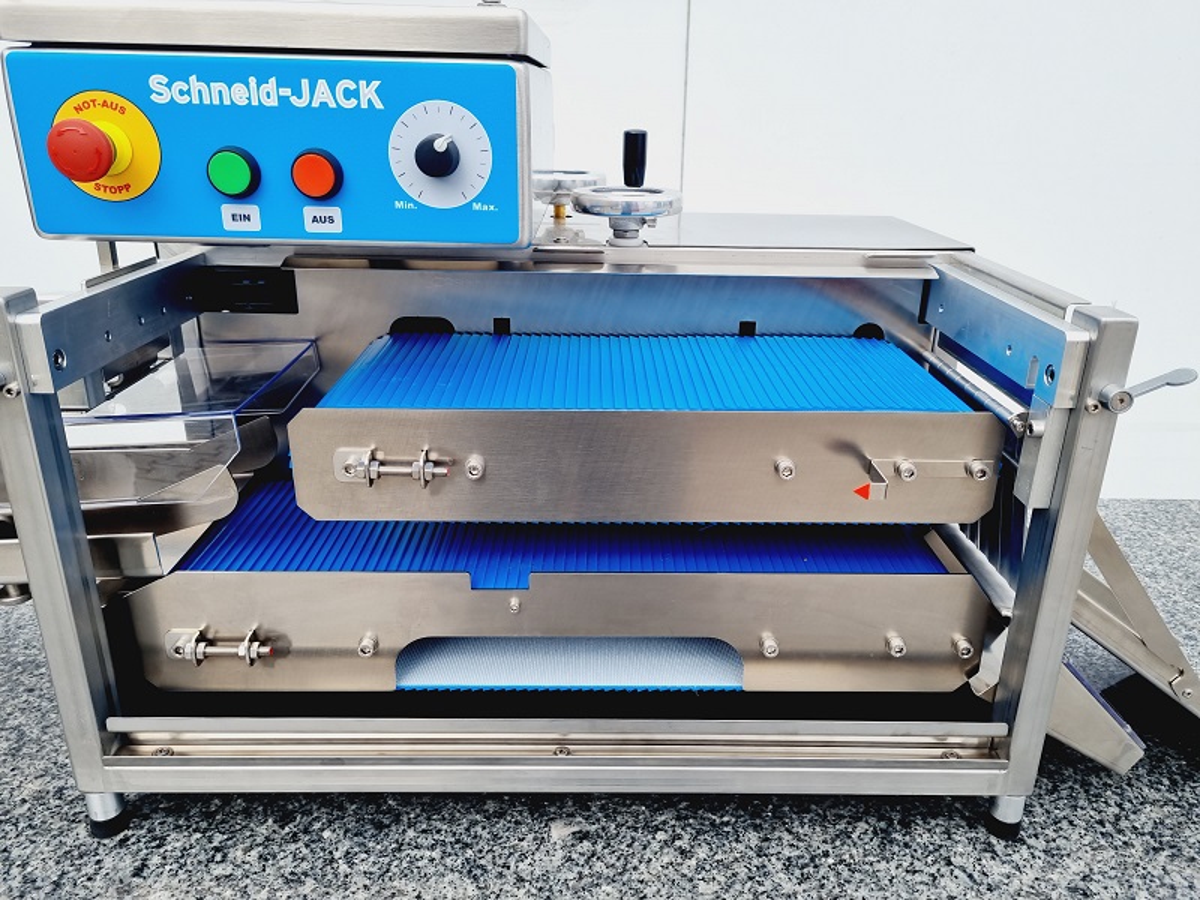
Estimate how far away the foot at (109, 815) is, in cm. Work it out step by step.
Opposite edges: (106, 792), (106, 838)
Real size ≈ 3.1 cm
Apparent size = 838 - 792 = 46 px
Focal length ≈ 900 px
Depth = focal length × real size / apparent size = 900 × 3.1 / 46 = 60.7 cm
